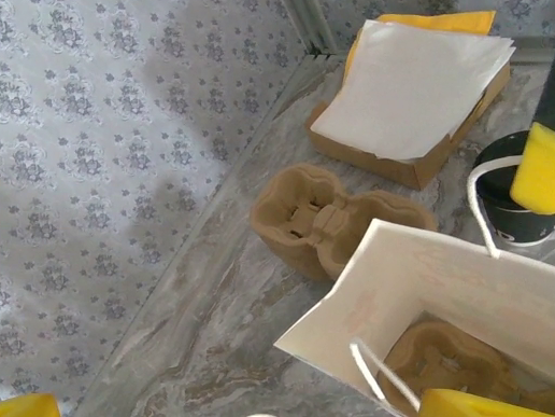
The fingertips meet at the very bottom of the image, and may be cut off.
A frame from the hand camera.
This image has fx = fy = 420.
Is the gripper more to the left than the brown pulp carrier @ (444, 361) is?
Yes.

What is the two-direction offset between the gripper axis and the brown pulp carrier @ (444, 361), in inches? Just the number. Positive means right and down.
[8.7, 8.6]

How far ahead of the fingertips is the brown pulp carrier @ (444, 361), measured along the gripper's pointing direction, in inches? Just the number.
11.2

